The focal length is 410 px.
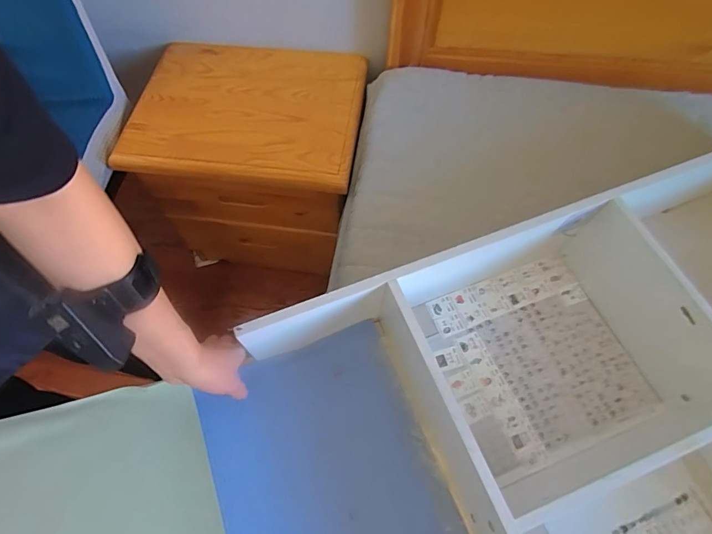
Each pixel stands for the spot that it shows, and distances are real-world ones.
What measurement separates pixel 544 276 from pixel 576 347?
11.4cm

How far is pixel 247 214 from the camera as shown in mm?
850

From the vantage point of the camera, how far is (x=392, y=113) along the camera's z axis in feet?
2.429

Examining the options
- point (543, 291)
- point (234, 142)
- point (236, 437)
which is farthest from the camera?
point (234, 142)

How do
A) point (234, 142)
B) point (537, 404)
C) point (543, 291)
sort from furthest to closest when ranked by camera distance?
1. point (234, 142)
2. point (543, 291)
3. point (537, 404)

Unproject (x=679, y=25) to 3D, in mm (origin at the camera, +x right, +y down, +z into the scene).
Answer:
(527, -396, 702)

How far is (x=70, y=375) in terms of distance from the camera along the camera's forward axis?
589 mm

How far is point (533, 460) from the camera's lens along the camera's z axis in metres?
0.536

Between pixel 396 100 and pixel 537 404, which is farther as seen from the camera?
pixel 396 100

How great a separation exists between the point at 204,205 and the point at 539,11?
2.303 feet

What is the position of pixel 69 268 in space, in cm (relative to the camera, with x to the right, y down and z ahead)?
(-21.4, 0.1, 29.4)

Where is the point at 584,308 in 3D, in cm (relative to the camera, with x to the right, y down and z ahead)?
(33.8, 6.2, 63.0)

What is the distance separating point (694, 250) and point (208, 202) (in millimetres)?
866

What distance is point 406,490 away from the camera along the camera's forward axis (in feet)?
1.647

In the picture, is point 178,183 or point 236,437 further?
point 178,183

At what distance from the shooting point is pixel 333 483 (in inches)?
19.98

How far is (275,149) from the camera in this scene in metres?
0.716

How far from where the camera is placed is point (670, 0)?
675 millimetres

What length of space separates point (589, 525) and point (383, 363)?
30.0cm

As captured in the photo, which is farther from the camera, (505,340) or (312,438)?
(505,340)

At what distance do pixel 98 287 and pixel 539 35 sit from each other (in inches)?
31.04

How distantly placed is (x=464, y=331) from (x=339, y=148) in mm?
371

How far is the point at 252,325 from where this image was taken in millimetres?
452
